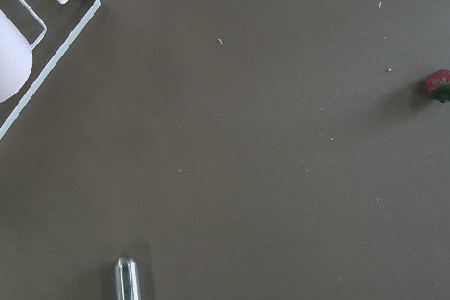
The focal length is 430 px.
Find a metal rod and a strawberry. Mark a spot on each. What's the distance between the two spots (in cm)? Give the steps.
Metal rod: at (126, 266), depth ~ 38.8 cm
Strawberry: at (443, 85), depth ~ 41.8 cm
Offset in the image plane ~ 34.6 cm
Depth offset = 41.8 - 38.8 = 3.0 cm
Total distance = sqrt(offset in the image plane**2 + depth offset**2) = sqrt(34.6**2 + 3.0**2) = 34.7 cm
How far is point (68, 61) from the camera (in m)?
0.43
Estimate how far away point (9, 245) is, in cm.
39.9
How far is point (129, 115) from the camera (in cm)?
42.4
